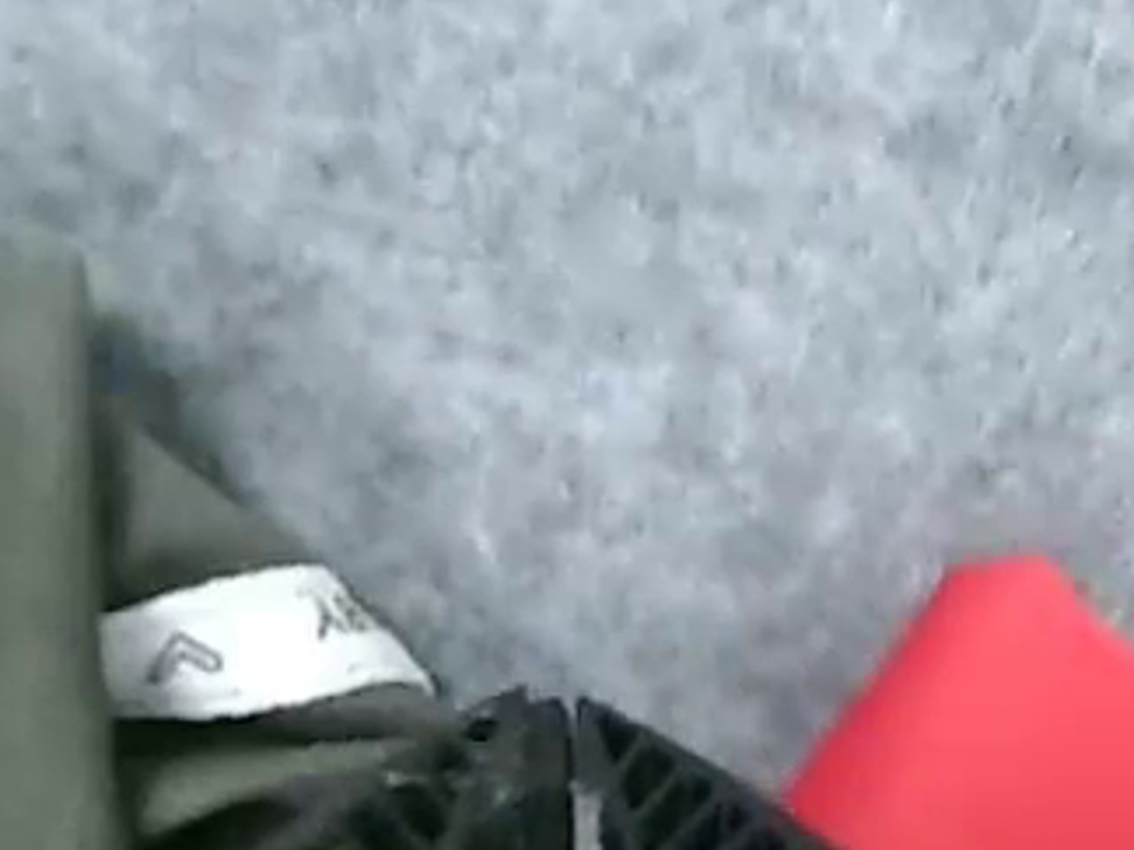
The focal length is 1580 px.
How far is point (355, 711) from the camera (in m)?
0.122
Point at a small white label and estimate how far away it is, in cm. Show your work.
Position in the image: (267, 641)
Endpoints: (102, 664), (380, 625)
Size in the image = sqrt((380 - 102)^2 + (664 - 625)^2) = 281 px
Real size: about 2.1 cm
Depth = focal length * real size / size in the image = 1580 * 2.1 / 281 = 11.8 cm
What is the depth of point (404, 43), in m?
0.121
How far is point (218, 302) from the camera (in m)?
0.122
